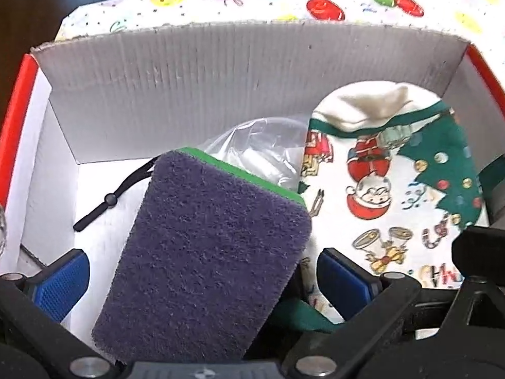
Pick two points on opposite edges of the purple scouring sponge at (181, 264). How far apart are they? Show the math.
Actual span ≈ 6.5 cm
Edges: (126, 243), (277, 300)
Apparent span = √((277 - 126)² + (300 - 243)²) = 161 px
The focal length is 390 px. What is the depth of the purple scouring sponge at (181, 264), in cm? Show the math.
Distance = focal length · actual span / apparent span = 390 · 6.5 / 161 = 15.7 cm
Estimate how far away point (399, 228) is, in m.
0.172
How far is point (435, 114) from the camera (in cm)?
17.9
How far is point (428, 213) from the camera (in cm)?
17.0
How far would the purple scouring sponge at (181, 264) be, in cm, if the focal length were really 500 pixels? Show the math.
Distance = focal length · actual span / apparent span = 500 · 6.5 / 161 = 20.2 cm
